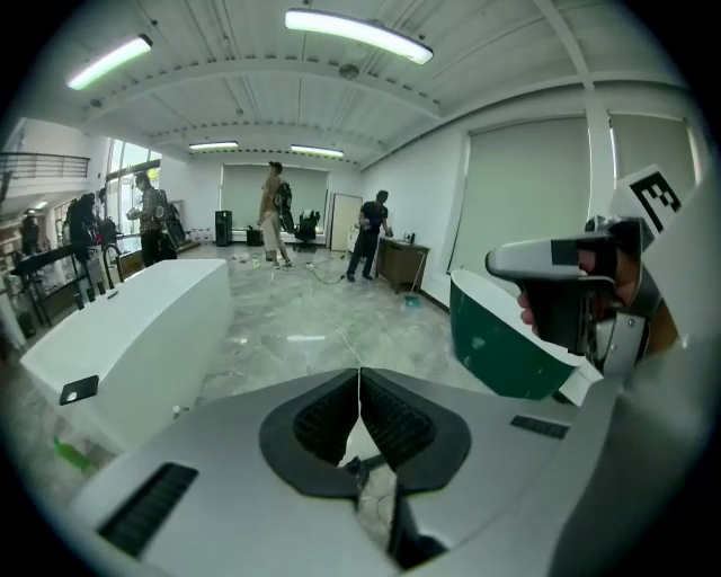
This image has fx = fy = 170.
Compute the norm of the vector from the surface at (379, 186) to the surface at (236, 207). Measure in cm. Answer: about 420cm
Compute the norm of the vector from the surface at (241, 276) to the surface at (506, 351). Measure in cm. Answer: about 323cm
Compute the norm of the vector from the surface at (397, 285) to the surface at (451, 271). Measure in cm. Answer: about 85cm
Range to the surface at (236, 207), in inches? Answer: about 166in
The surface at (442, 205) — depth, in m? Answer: about 2.23m
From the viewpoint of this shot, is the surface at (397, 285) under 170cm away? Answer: nope
